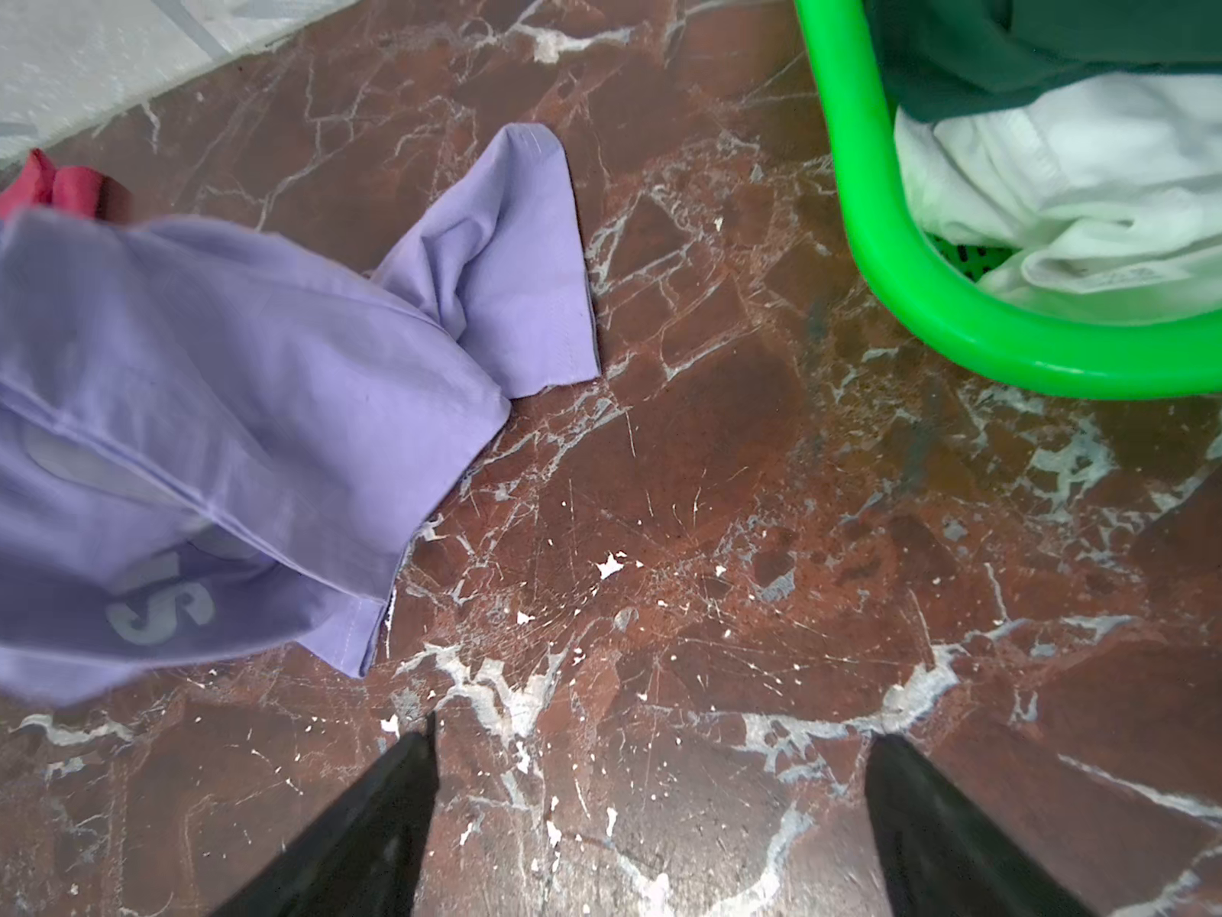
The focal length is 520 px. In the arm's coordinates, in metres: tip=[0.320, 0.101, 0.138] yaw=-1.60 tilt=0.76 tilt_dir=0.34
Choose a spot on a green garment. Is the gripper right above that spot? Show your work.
Green garment: pixel (966, 55)
Where the gripper would land: (745, 660)
Gap right in the picture ≈ 0.094 m
Gap up in the picture ≈ 0.196 m
Picture right, in the arm's axes = (cos(yaw), sin(yaw)) = (cos(-1.60), sin(-1.60)) = (-0.029, -1.000)
Picture up, in the arm's axes = (-sin(yaw), cos(yaw)) = (1.000, -0.029)
Move = gap right · picture right + gap up · picture up = 0.094 · (-0.029, -1.000) + 0.196 · (1.000, -0.029) = (0.193, -0.100) m
New position = tip + move = (0.320, 0.101) + (0.193, -0.100) = (0.513, 0.001) m
Length of the move = √(0.193² + (-0.100)²) = 0.217 m
Lined up (within 0.02 m)? 0.217 ≥ 0.02, so no
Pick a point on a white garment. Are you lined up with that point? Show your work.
White garment: pixel (1175, 196)
Where the gripper would land: (745, 660)
Gap right in the picture ≈ 0.135 m
Gap up in the picture ≈ 0.127 m
Picture right, in the arm's axes = (cos(yaw), sin(yaw)) = (cos(-1.60), sin(-1.60)) = (-0.029, -1.000)
Picture up, in the arm's axes = (-sin(yaw), cos(yaw)) = (1.000, -0.029)
Move = gap right · picture right + gap up · picture up = 0.135 · (-0.029, -1.000) + 0.127 · (1.000, -0.029) = (0.123, -0.139) m
New position = tip + move = (0.320, 0.101) + (0.123, -0.139) = (0.443, -0.038) m
Length of the move = √(0.123² + (-0.139)²) = 0.186 m
Lined up (within 0.02 m)? 0.186 ≥ 0.02, so no
